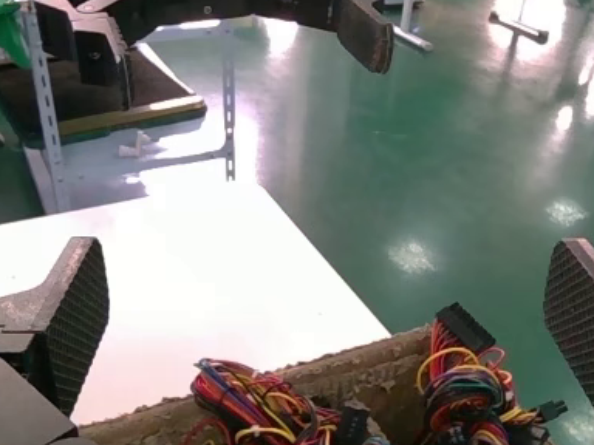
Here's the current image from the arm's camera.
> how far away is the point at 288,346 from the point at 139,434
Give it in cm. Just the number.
38.8
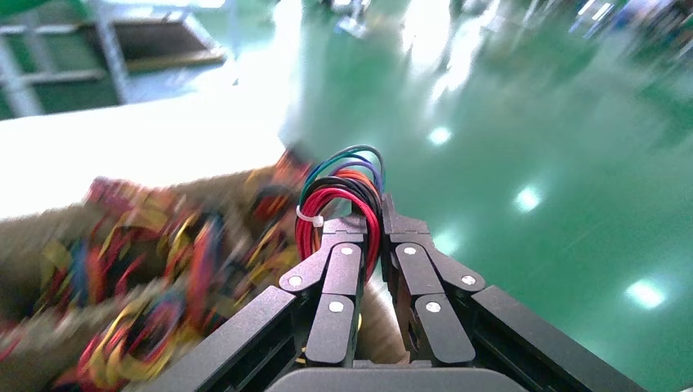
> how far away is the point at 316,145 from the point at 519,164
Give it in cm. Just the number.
115.7
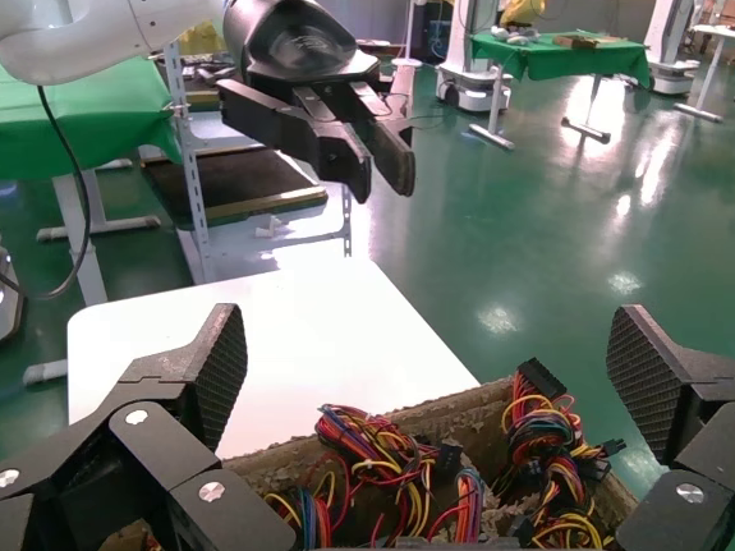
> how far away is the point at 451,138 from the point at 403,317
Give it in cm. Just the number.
281.3
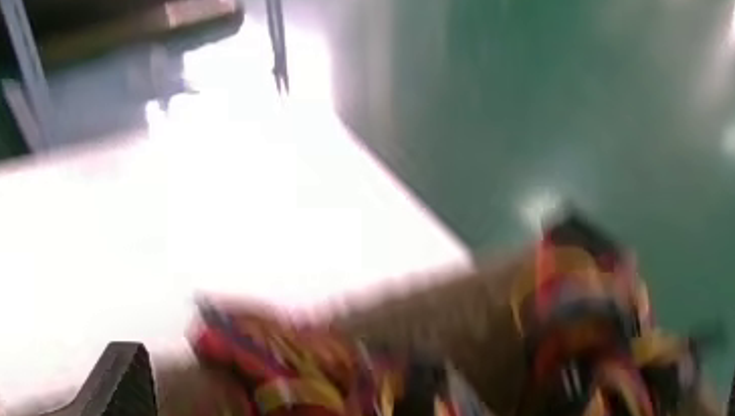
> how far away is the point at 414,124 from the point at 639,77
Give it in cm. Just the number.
62.3
